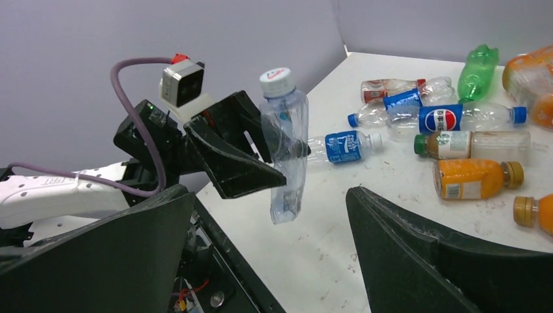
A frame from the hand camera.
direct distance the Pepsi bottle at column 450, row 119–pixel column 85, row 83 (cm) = 75.9
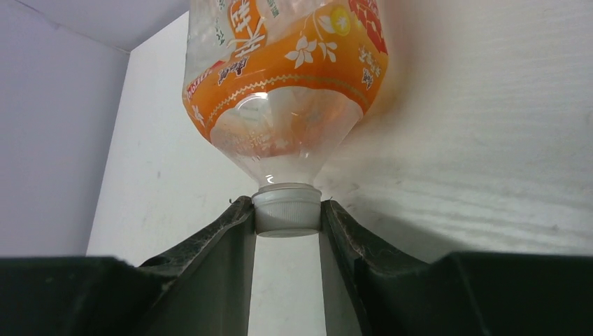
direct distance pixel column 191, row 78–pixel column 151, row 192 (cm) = 28.7
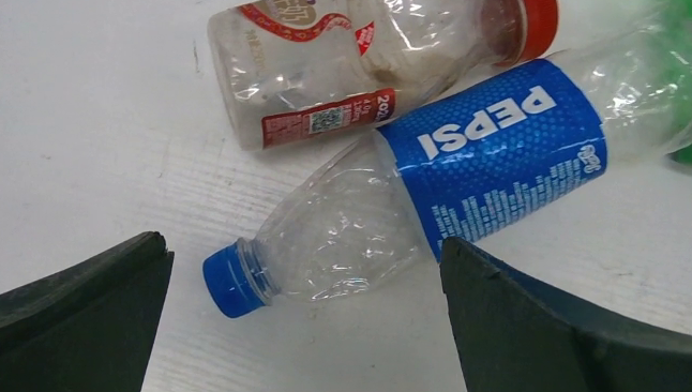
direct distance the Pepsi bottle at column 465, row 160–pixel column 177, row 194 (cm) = 13.4
